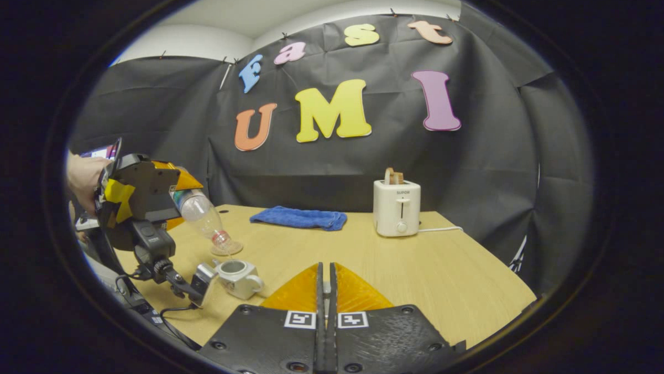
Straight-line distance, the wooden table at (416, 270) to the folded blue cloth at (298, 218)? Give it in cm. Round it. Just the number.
45

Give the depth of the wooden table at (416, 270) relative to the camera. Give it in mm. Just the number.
274

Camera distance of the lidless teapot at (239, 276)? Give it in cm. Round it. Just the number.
19

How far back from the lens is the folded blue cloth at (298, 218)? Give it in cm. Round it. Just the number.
62

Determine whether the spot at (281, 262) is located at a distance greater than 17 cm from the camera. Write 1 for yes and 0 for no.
1

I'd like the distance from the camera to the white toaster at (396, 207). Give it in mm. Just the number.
435

